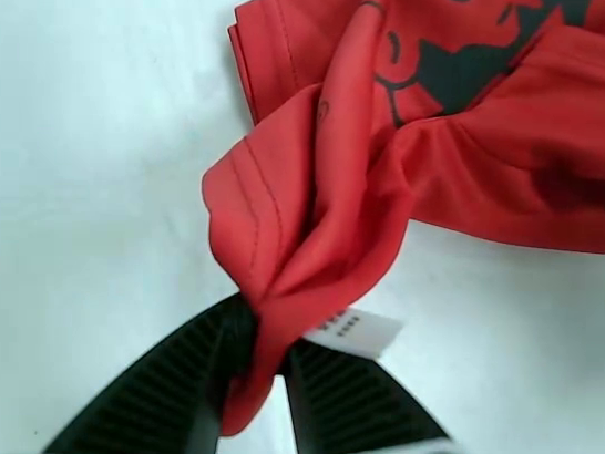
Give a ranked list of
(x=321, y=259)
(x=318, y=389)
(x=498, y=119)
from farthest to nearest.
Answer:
(x=498, y=119) > (x=321, y=259) > (x=318, y=389)

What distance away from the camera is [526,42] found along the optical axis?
186 mm

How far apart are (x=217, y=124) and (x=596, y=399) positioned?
0.631 feet

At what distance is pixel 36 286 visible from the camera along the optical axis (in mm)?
239

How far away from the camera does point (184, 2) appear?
8.58 inches

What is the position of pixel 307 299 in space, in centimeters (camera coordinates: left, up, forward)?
(-0.1, -1.8, 12.5)

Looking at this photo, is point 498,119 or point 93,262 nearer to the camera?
point 498,119

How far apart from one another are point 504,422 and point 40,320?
216 millimetres

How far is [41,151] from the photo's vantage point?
0.234 m

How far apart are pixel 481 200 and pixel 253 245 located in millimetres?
97

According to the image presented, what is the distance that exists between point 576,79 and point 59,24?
216mm

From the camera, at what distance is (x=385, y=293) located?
0.700ft

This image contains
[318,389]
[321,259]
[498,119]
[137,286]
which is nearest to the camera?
[318,389]

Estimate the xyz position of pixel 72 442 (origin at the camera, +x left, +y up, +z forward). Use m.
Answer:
(0.038, -0.035, 0.080)

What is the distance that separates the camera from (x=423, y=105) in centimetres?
19.1

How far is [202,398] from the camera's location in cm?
9.4

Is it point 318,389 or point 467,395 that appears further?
point 467,395

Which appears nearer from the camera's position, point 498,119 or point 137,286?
point 498,119

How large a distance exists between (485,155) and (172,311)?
14.9 cm

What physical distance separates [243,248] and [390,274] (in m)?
0.092

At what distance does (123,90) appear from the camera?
22.5cm

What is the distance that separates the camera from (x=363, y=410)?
0.092 meters

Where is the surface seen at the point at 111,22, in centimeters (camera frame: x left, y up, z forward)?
(8.6, 9.1, 22.4)
